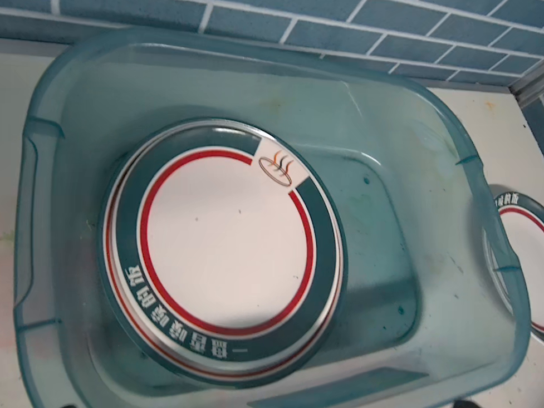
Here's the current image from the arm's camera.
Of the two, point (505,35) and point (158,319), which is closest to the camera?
point (158,319)
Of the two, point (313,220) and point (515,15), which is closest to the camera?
point (313,220)
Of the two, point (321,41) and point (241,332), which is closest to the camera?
point (241,332)
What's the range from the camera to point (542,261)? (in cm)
48.5 cm
